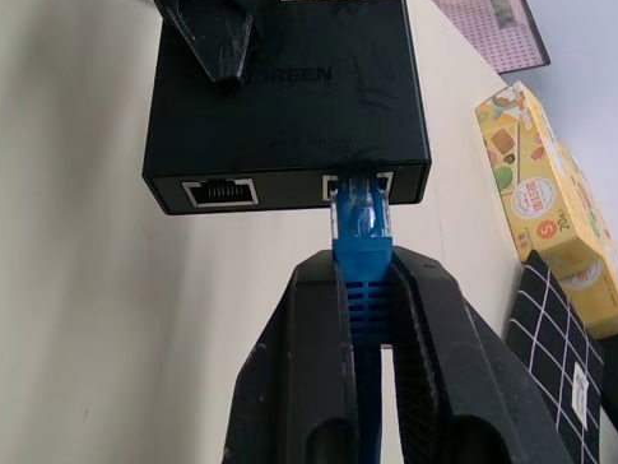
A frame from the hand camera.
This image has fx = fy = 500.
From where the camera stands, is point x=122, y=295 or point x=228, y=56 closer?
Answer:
point x=228, y=56
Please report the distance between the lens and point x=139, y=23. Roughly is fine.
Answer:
roughly 25 cm
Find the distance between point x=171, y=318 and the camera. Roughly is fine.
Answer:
roughly 19 cm
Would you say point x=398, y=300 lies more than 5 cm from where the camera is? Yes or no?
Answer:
yes
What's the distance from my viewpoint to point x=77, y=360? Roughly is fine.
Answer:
roughly 16 cm
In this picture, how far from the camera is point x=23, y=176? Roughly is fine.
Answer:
roughly 17 cm
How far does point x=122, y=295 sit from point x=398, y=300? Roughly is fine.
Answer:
roughly 13 cm
